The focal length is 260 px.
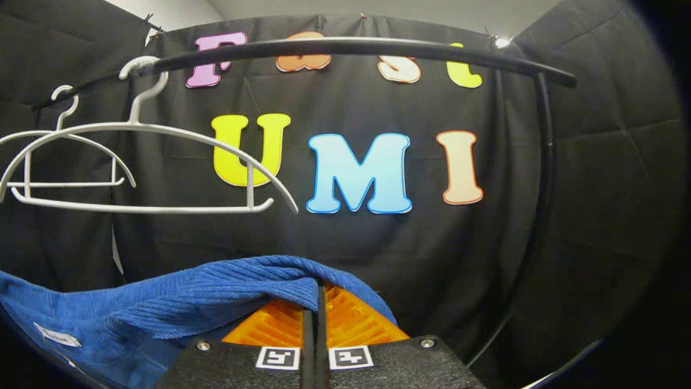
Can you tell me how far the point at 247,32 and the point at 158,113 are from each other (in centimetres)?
59.7

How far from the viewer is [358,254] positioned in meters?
0.83

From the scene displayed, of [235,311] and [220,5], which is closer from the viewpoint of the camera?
[235,311]

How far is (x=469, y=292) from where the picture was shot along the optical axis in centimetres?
84.8

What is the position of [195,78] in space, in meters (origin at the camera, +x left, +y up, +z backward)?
(0.655, 0.568, -0.838)

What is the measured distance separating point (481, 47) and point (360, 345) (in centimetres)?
132.2

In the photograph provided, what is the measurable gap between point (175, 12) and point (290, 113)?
2.22 metres

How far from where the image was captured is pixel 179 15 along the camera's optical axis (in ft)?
4.64

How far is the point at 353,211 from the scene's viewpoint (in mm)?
841

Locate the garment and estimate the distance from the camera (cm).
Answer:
(165,309), 9.5 cm

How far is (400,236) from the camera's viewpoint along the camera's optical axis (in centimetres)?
83.8

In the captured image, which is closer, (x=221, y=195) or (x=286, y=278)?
(x=286, y=278)

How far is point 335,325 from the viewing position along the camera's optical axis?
9.5 cm

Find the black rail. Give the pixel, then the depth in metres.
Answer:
(359, 48), 0.158 metres

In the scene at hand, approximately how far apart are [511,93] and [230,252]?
1327 millimetres

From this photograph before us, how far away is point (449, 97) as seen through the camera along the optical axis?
2.832 feet

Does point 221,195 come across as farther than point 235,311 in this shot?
Yes

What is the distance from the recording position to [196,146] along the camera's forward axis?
2.749ft

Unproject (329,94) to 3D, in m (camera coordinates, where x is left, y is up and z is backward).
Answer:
(0.055, 0.428, -0.873)
